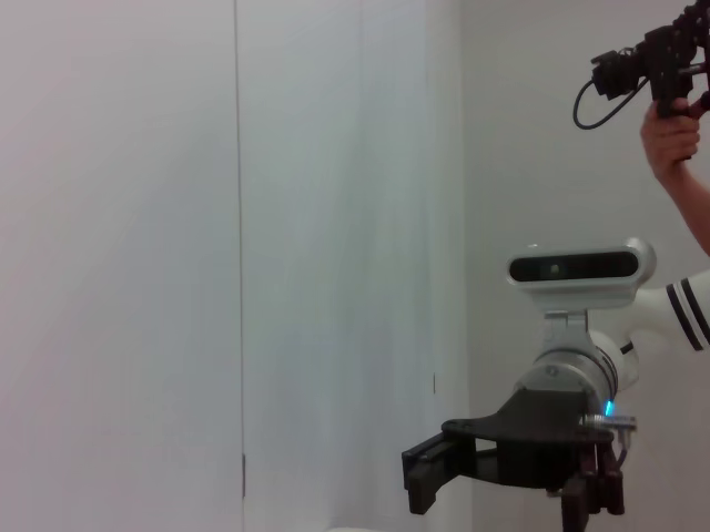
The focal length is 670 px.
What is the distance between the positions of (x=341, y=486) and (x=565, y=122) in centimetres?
101.0

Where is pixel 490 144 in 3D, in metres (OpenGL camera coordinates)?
(0.336, 0.293, -1.592)

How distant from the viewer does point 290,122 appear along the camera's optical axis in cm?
79.5

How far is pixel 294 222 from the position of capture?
0.797 m

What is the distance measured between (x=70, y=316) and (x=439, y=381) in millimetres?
1004

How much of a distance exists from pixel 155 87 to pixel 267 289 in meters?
0.252

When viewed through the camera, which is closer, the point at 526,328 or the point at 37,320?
the point at 37,320

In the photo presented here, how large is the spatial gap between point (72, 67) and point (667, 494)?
1.388 metres

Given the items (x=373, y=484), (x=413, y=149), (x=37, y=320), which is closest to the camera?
(x=37, y=320)

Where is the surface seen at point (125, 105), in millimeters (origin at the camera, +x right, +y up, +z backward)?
(-173, 128, -532)

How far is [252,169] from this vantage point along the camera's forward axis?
2.327 ft

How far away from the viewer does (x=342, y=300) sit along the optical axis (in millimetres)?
922

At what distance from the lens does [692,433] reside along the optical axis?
1381 millimetres

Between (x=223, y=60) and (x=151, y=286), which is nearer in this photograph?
(x=151, y=286)

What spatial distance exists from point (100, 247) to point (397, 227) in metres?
0.708

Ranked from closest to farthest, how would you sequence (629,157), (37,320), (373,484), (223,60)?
1. (37,320)
2. (223,60)
3. (373,484)
4. (629,157)

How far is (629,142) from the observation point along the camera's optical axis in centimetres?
147.8

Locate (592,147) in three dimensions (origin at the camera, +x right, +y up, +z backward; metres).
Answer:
(0.542, 0.268, -1.506)

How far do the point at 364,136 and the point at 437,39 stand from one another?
520 mm

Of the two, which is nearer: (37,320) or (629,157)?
(37,320)

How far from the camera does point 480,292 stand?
1.598 metres

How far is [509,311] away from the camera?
1575mm

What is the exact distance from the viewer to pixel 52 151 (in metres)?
0.462
